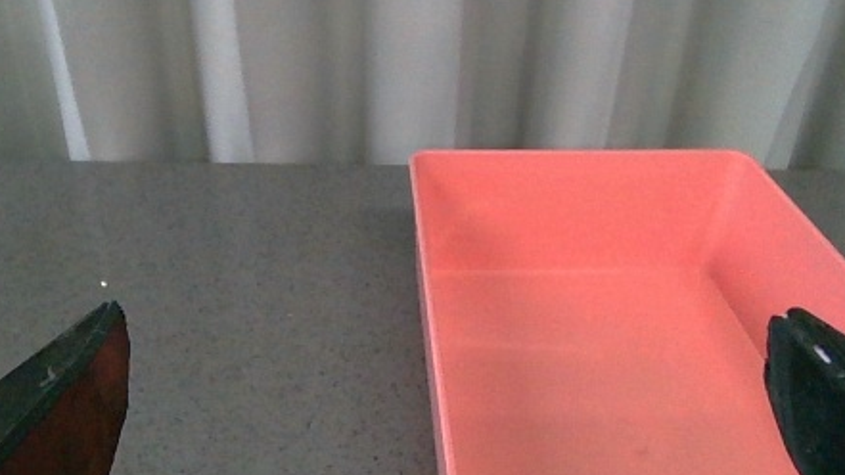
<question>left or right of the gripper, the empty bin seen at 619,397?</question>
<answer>Hmm, right.</answer>
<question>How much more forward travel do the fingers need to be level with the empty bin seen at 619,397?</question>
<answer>Looks like 26 centimeters.</answer>
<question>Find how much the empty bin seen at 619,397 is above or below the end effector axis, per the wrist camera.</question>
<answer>Roughly 30 centimeters down.</answer>
